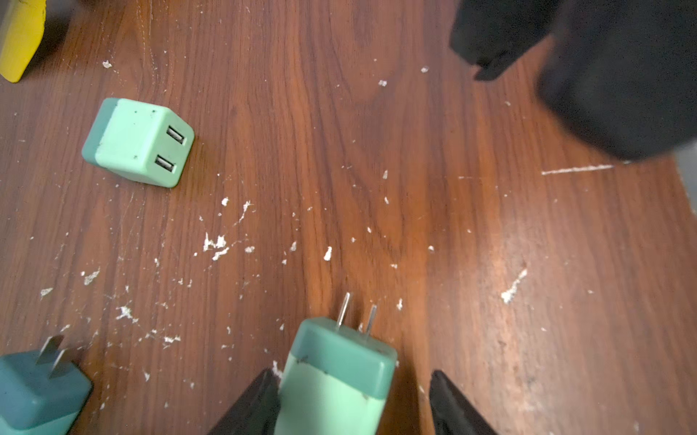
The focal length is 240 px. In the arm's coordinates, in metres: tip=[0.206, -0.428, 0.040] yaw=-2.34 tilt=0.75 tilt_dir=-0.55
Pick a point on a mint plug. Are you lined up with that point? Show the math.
Mint plug: at (335, 377)
Where the gripper would land if lowered vertically: (349, 375)
Gap right in the image ≈ -0.004 m
Gap up in the image ≈ 0.000 m
Image right, in the arm's axes = (cos(yaw), sin(yaw)) = (cos(-2.34), sin(-2.34)) = (-0.696, -0.718)
Image up, in the arm's axes = (-sin(yaw), cos(yaw)) = (0.718, -0.696)
Move = gap right * image right + gap up * image up = -0.004 * (-0.696, -0.718) + 0.000 * (0.718, -0.696) = (0.003, 0.003) m
Target = tip + move = (0.206, -0.428) + (0.003, 0.003) = (0.209, -0.425) m
Length of the move = sqrt(0.003^2 + 0.003^2) = 0.004 m
Lined up (within 0.02 m)? 0.004 < 0.02, so yes
